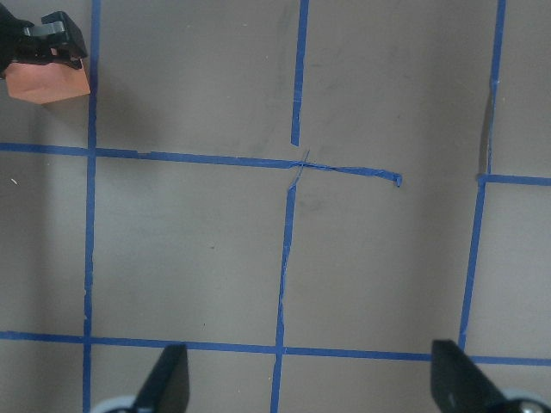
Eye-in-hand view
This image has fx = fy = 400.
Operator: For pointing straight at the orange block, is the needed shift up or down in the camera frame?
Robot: up
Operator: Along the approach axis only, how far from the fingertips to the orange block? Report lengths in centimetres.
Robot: 26.9
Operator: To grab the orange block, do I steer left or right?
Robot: left
